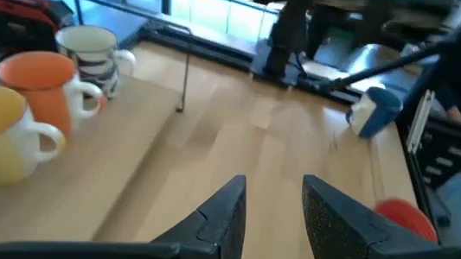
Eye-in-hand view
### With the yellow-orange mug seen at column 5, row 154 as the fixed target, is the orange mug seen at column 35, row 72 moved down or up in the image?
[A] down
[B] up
[A]

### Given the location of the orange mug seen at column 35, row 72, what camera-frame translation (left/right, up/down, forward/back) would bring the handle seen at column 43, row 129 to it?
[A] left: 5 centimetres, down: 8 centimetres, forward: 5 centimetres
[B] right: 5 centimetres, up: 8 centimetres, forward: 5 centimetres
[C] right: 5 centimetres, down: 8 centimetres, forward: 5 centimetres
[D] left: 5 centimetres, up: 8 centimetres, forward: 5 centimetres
[D]

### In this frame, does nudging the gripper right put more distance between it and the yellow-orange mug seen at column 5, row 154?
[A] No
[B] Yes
[B]

